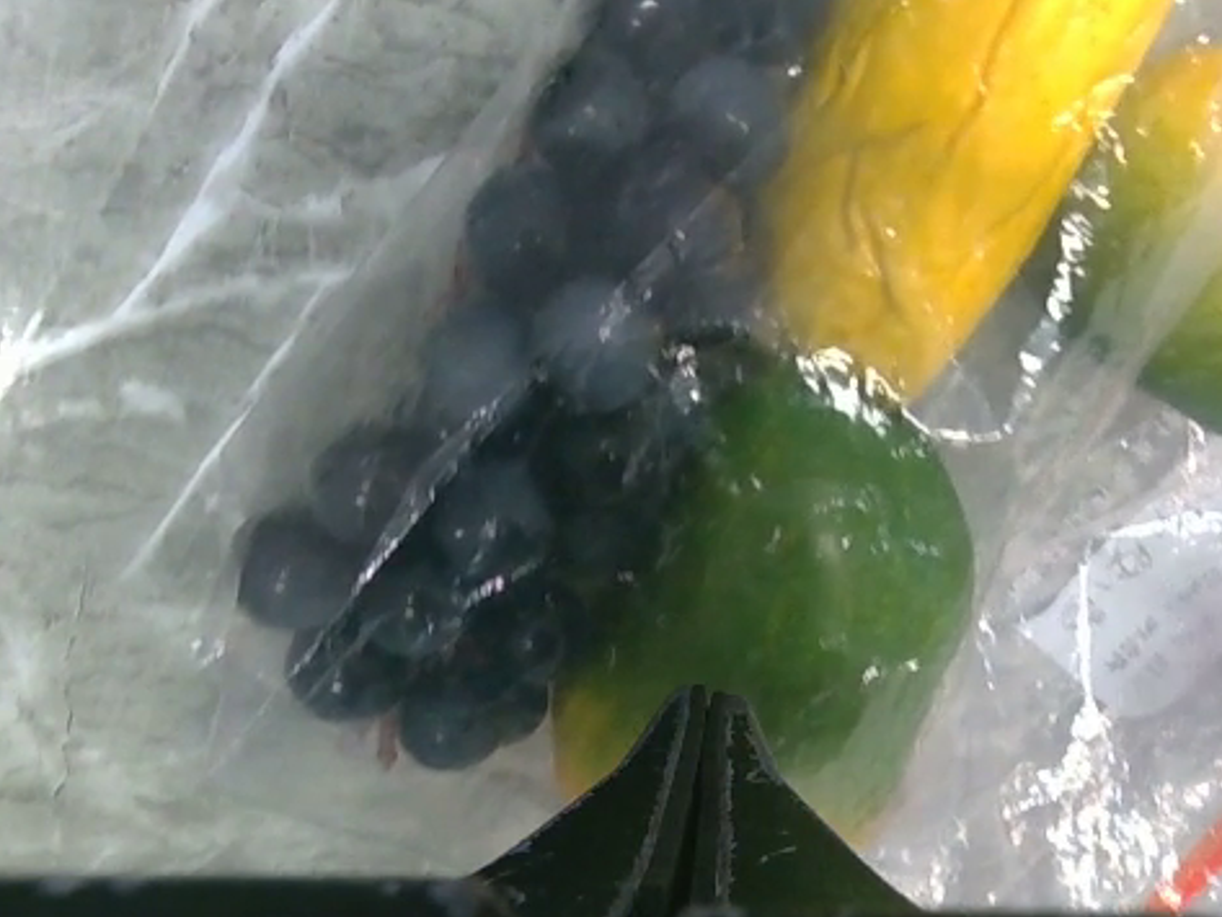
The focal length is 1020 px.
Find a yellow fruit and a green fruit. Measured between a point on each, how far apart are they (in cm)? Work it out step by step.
Yellow fruit: at (959, 89), depth ~ 14.4 cm
Green fruit: at (804, 592), depth ~ 14.8 cm
Difference in the image plane ~ 7.6 cm
Depth difference = 14.8 - 14.4 = 0.4 cm
Distance = sqrt(difference in the image plane**2 + depth difference**2) = sqrt(7.6**2 + 0.4**2) = 7.6 cm
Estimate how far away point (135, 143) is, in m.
0.141
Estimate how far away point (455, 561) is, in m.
0.147
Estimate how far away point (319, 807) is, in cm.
20.2
